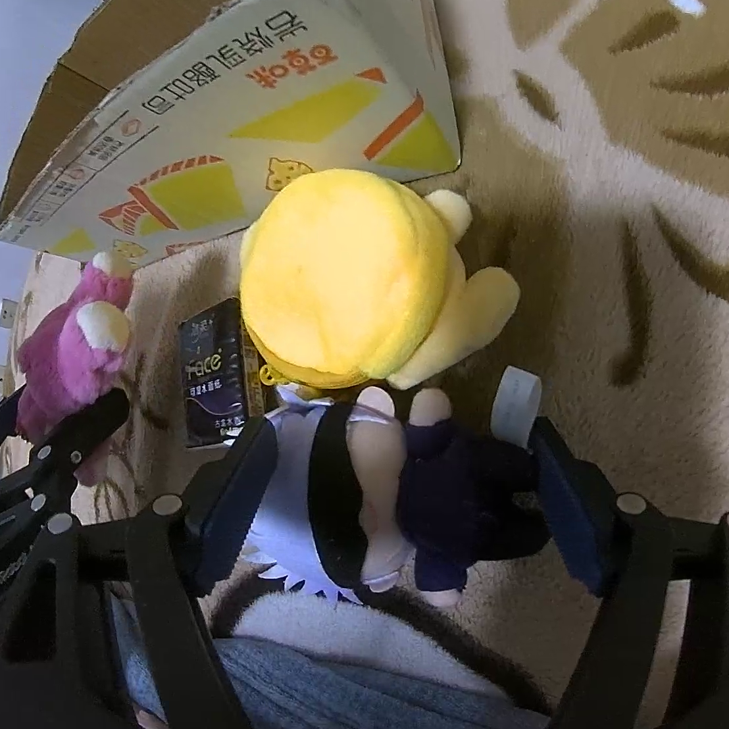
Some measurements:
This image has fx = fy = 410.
beige patterned rug position in the image - (697, 275)
small doll in frame - Y.
object width the round yellow plush seen at (349, 275) - 6 cm.
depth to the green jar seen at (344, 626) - Can't see any green jar.
